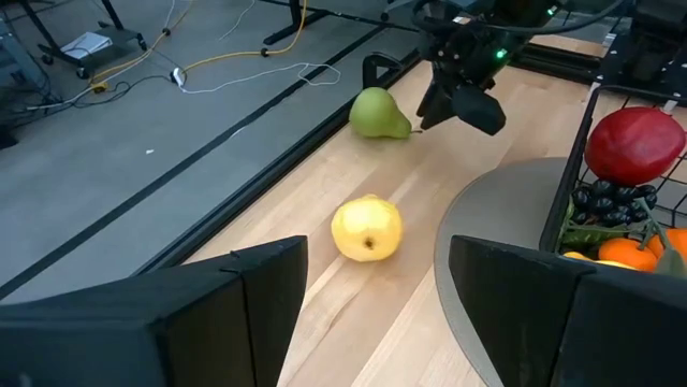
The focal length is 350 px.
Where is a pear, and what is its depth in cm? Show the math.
Position in the image: (378, 118)
Edges: (350, 111), (402, 113)
Size in pixels = √((402 − 350)² + (113 − 111)²) = 52 px
Physical size ≈ 8.6 cm
Distance from the camera = focal length × physical size / size in pixels = 350 × 8.6 / 52 = 57.9 cm
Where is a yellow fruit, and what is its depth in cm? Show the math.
Position in the image: (366, 221)
Edges: (332, 227), (402, 227)
Size in pixels = 402 − 332 = 70 px
Physical size ≈ 8.1 cm
Distance from the camera = focal length × physical size / size in pixels = 350 × 8.1 / 70 = 40.5 cm
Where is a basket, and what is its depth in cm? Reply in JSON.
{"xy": [671, 205], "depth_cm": 45.2}
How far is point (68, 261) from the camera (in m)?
1.512
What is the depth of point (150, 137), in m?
2.164
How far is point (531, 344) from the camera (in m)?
0.067
